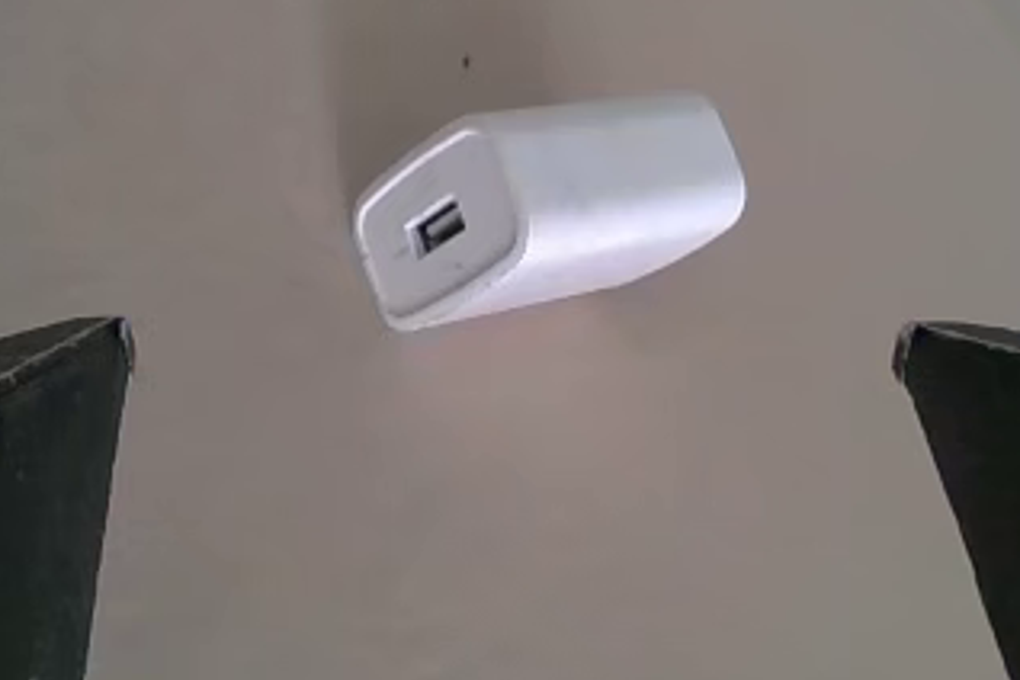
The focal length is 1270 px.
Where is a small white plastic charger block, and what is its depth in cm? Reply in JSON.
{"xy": [553, 216], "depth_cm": 17.3}
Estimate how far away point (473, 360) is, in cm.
21.3
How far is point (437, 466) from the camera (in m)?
0.202
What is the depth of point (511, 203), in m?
0.171
